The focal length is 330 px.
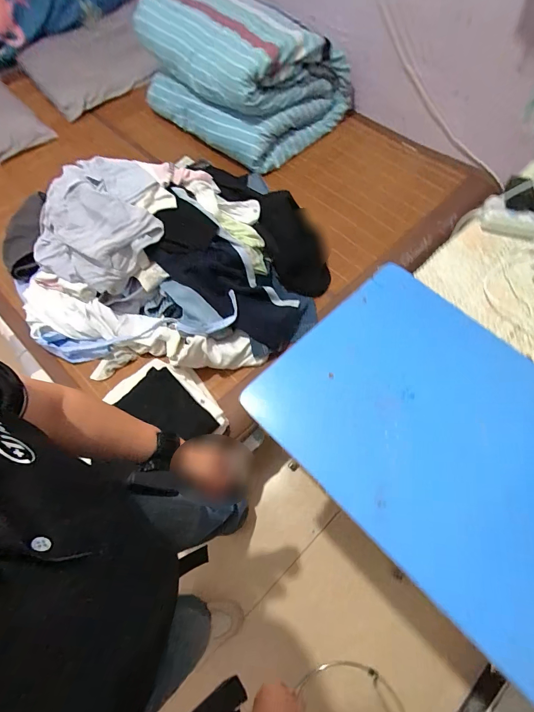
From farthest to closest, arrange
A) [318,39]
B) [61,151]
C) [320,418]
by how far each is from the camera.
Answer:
[61,151], [318,39], [320,418]

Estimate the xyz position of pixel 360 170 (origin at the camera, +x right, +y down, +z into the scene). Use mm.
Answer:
(368, -707, 1329)

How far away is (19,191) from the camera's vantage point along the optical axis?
151.9 centimetres

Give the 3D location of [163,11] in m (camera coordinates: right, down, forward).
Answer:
(-0.348, -1.182, 1.308)

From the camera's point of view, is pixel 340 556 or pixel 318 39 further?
pixel 318 39

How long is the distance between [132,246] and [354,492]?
2.518ft

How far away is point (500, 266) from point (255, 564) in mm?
1108

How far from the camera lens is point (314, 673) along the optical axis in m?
0.92

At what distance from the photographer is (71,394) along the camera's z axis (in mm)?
406

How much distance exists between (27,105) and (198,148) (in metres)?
0.78

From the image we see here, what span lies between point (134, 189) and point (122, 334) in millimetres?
364

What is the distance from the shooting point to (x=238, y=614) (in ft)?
3.35

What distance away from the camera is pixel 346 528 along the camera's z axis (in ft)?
3.53

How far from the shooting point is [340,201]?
132.5 centimetres

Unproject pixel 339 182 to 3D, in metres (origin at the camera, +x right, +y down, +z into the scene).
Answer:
(0.287, -0.657, 1.326)

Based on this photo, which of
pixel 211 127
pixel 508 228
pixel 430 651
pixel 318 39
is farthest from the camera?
pixel 211 127

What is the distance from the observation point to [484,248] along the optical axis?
66.3cm

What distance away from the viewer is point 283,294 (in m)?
1.06

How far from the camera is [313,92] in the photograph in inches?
52.71

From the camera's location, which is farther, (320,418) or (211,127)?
(211,127)

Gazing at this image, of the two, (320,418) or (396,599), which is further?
(396,599)

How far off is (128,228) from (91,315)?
26.3cm

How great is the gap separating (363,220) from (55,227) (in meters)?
0.97
